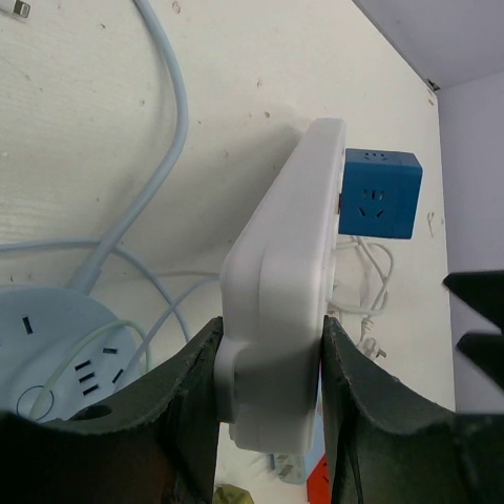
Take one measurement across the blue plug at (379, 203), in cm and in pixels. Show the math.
True size ≈ 7.1 cm
Edge pixels: (376, 237), (384, 151)
Apparent size = √((384 − 376)² + (237 − 151)²) = 86 px
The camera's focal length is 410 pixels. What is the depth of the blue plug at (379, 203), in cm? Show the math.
Distance from the camera = focal length × true size ÷ apparent size = 410 × 7.1 ÷ 86 = 33.8 cm
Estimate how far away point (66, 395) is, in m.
0.181
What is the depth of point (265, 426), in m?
0.132
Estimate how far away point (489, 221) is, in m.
0.796
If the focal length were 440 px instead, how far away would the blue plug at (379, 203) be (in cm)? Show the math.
Distance from the camera = focal length × true size ÷ apparent size = 440 × 7.1 ÷ 86 = 36.3 cm
